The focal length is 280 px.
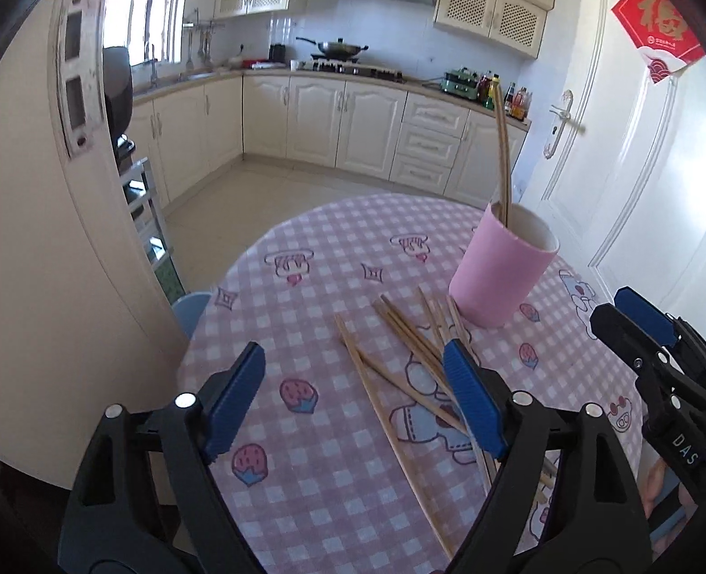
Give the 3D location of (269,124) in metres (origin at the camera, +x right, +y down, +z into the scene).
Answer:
(-0.616, -1.181, 1.715)

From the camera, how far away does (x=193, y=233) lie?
4.321 feet

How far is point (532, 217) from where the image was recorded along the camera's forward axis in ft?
0.761

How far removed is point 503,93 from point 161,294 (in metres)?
2.108

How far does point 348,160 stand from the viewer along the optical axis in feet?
5.911

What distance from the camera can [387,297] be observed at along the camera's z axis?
0.274 meters

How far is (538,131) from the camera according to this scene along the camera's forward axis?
1154mm

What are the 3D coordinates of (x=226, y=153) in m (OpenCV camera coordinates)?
(-0.939, -0.966, 1.707)

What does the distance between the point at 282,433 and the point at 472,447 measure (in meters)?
0.145

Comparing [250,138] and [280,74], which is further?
[250,138]

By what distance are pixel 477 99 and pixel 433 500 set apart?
2.072 m

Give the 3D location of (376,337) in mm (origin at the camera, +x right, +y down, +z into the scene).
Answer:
(20, 45, 241)

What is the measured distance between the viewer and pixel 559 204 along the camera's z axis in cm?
60.5

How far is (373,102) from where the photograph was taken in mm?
1460

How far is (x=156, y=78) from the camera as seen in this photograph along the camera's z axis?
107.5 centimetres

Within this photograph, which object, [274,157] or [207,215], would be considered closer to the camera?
[207,215]

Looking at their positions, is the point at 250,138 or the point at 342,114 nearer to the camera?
the point at 342,114

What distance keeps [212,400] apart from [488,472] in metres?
0.204

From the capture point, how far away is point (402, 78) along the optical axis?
5.227 ft

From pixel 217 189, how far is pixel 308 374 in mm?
1823

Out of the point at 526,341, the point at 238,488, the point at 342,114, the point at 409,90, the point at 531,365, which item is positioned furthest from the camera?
the point at 342,114

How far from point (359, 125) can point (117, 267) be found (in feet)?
5.812

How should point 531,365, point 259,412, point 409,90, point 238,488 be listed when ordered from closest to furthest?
point 238,488 → point 259,412 → point 531,365 → point 409,90
